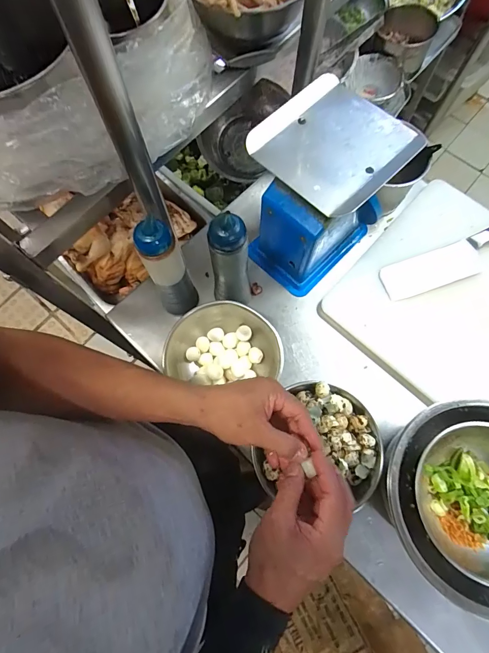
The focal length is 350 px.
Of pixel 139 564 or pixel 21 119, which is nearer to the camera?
pixel 139 564

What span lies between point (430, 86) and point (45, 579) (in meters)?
1.848

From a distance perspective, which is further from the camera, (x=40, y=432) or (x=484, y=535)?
(x=484, y=535)

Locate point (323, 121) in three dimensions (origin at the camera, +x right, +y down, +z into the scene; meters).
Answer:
(0.100, -0.261, 0.444)

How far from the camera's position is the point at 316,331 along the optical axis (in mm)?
590

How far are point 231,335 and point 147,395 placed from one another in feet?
0.703

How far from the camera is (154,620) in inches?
10.64

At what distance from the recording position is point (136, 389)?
1.222 ft

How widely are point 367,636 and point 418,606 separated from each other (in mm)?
970

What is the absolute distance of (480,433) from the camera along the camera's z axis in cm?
45.1

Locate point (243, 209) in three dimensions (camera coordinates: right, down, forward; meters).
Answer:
(-0.001, -0.225, 0.669)

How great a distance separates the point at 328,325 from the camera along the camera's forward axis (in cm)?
59.3

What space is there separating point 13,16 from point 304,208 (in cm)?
42.3

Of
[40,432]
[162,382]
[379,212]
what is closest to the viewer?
[40,432]

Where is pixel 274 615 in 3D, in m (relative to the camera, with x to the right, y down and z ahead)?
(0.028, 0.264, 0.318)

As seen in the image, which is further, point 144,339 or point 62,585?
point 144,339

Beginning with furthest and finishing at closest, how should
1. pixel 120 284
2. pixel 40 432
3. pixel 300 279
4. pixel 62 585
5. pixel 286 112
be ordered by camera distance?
pixel 120 284 → pixel 300 279 → pixel 286 112 → pixel 40 432 → pixel 62 585

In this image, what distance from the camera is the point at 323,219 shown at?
46.4 centimetres

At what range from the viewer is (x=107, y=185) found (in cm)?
42.1

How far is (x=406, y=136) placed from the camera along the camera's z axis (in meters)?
0.429

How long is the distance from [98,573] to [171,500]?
0.105 metres

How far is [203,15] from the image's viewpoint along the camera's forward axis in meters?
0.444

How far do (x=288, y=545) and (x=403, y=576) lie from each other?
0.284 meters
